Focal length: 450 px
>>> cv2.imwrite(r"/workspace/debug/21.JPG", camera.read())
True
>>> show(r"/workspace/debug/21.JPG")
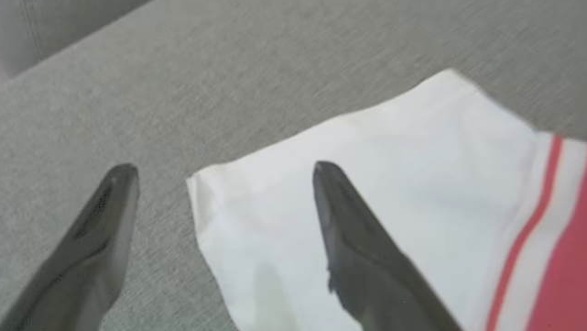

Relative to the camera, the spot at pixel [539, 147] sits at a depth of 8.1 inches.
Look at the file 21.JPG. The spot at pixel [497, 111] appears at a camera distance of 8.3 inches.
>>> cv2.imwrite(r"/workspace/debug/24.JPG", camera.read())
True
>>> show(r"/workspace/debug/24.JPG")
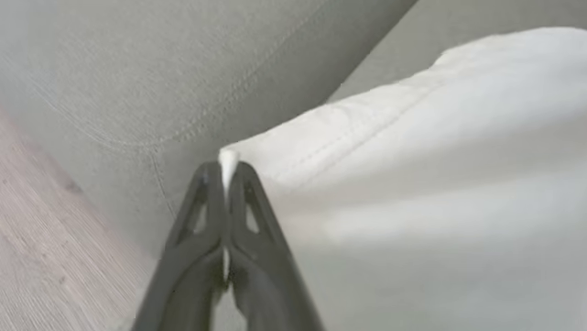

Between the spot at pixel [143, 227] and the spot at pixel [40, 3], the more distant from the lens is the spot at pixel [40, 3].
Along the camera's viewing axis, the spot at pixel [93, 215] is 30.5 inches out.
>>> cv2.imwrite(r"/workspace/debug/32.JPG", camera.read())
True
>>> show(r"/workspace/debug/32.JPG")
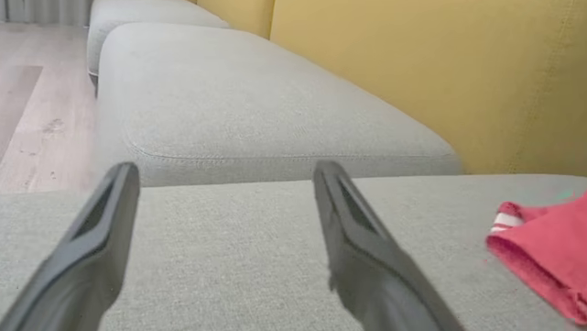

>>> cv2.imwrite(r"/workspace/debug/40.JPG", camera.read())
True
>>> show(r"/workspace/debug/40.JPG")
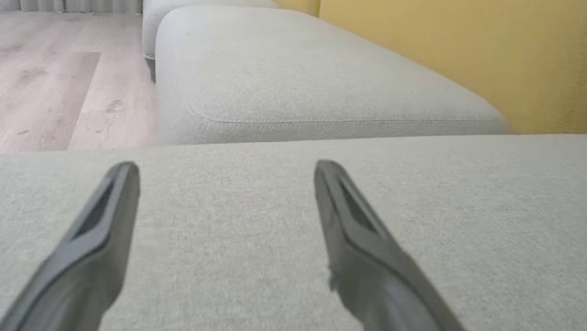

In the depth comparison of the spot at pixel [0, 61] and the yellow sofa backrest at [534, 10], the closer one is the yellow sofa backrest at [534, 10].
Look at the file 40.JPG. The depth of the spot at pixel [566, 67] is 29.7 inches.
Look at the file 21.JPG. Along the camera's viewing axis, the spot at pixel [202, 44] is 8.4 inches out.
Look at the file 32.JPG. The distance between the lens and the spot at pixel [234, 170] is 22.9 inches.
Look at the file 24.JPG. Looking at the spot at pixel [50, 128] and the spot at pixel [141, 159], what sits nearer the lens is the spot at pixel [141, 159].
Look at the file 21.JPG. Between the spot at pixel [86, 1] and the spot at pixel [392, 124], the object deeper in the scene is the spot at pixel [86, 1].
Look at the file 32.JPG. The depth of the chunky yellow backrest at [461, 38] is 32.2 inches.
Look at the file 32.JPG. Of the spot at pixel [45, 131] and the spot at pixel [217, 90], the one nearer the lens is the spot at pixel [217, 90].
